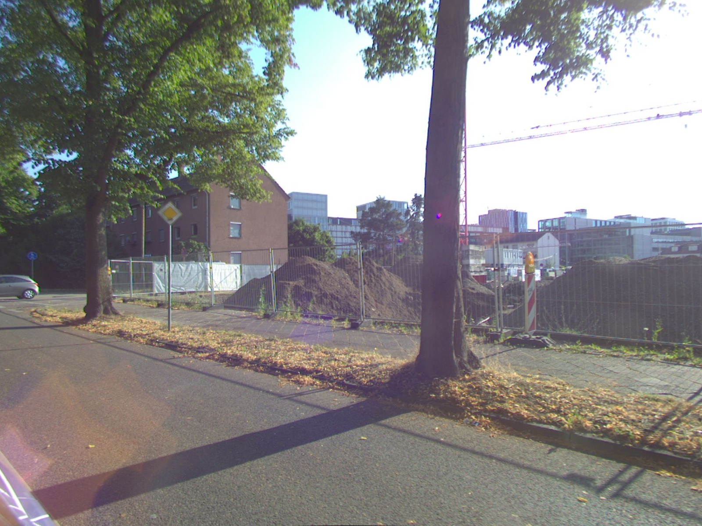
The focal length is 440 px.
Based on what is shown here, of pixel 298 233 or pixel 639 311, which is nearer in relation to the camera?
pixel 639 311

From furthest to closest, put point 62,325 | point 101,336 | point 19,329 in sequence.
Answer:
point 62,325
point 19,329
point 101,336

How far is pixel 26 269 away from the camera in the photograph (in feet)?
118

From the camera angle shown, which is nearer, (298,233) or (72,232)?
(72,232)

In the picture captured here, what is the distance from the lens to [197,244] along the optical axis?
38699mm

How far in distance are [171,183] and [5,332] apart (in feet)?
21.8

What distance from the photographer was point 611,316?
45.3 ft

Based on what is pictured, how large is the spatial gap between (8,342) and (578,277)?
1715cm

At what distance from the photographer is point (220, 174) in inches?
614

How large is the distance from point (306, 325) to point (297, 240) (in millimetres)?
60321

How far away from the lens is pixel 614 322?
535 inches

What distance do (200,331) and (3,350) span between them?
12.0 feet

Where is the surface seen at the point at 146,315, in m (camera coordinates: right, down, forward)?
(-6.70, 1.68, 14.35)

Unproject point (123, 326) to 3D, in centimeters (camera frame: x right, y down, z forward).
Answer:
(-587, 159, 1131)

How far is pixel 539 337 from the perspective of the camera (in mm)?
7635

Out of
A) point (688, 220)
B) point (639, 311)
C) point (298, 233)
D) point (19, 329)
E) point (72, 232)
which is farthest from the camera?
point (298, 233)

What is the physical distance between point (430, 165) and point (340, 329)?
5666mm

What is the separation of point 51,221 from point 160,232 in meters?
10.0

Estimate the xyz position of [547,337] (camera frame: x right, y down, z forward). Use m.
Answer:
(3.48, 1.28, 7.75)

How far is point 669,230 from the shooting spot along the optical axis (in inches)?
256

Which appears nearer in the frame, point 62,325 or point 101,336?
point 101,336

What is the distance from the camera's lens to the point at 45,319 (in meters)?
14.1

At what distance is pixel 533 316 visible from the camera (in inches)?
323
